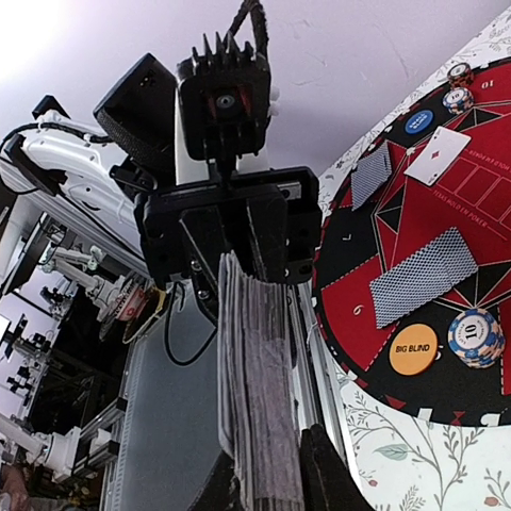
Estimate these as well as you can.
The alignment correction needed for the face-up card seen at (447, 144) in the tool frame is 22 centimeters to the right and 4 centimeters up.
In camera coordinates, the face-up card seen at (447, 144) has a depth of 41 centimeters.
